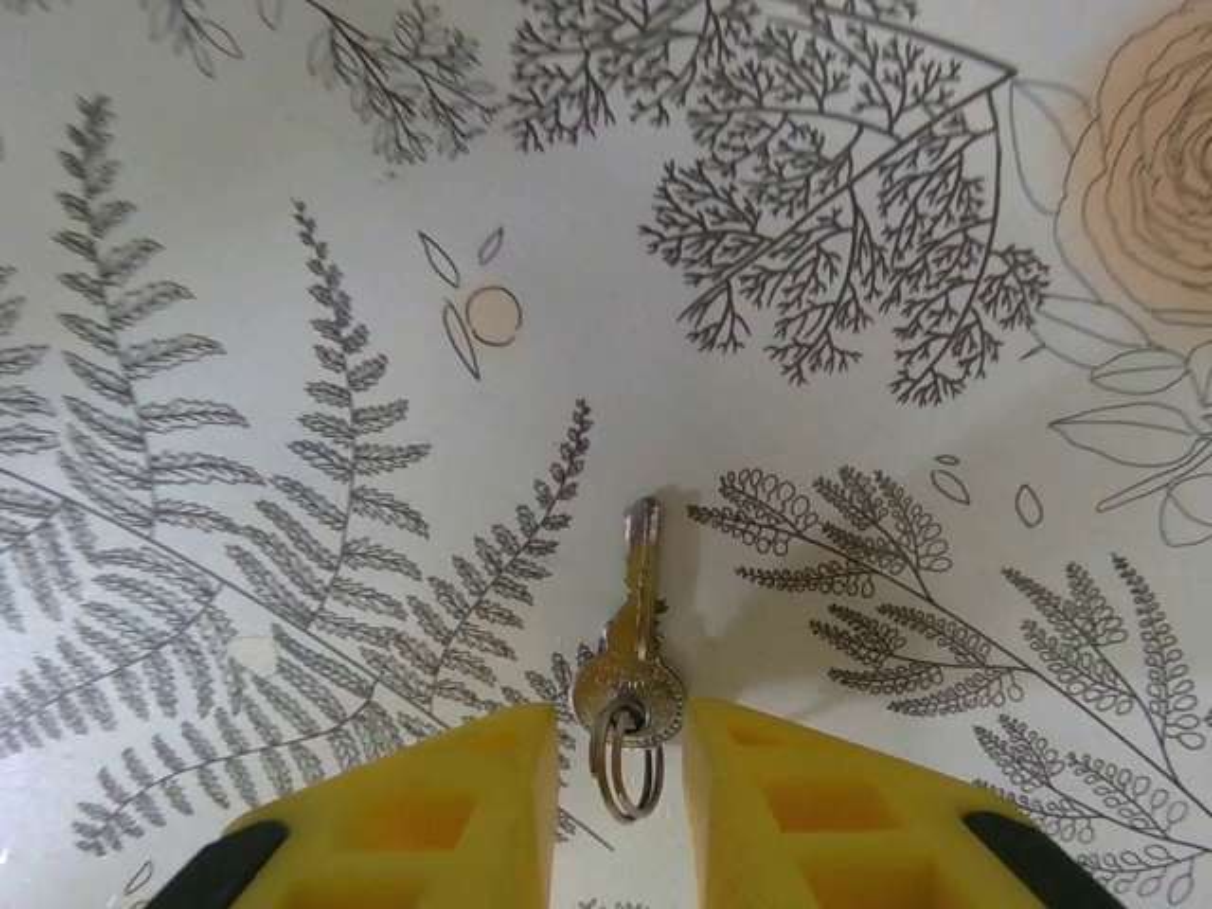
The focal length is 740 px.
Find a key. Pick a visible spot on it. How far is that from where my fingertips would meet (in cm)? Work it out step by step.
Where the fingertips would meet: pixel (620, 735), depth ≈ 9.3 cm
Key: pixel (629, 667), depth ≈ 9.8 cm
Forward = object depth − fingertip depth = 9.8 − 9.3 = 0.5 cm
Right of the fingertips ≈ 0.1 cm
Down from the fingertips ≈ -0.7 cm
Straight-line distance = √(forward² + right² + down²) = √(0.5² + 0.1² + (-0.7)²) = 0.9 cm
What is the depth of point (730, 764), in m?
0.073
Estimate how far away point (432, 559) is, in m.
0.099
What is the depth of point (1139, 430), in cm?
9.2
